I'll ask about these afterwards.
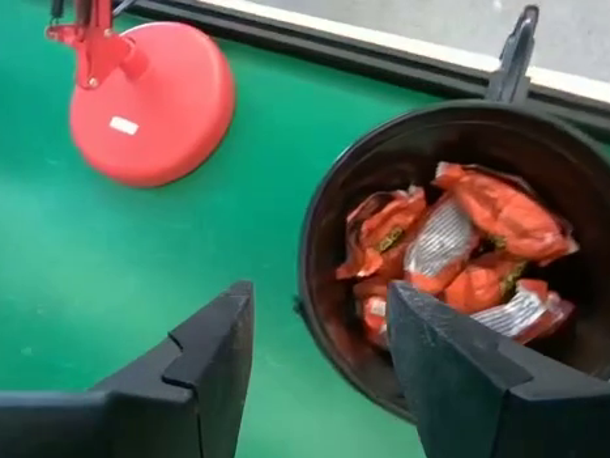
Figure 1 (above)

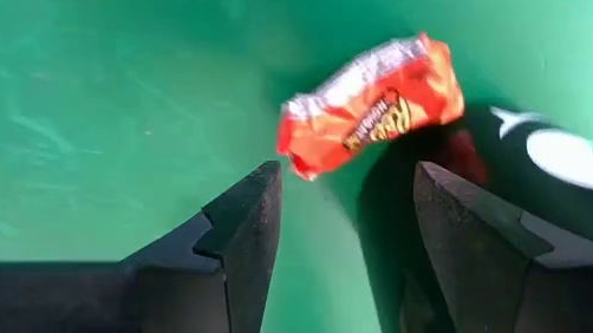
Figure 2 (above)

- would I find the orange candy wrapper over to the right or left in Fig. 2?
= right
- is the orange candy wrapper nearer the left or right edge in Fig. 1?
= right
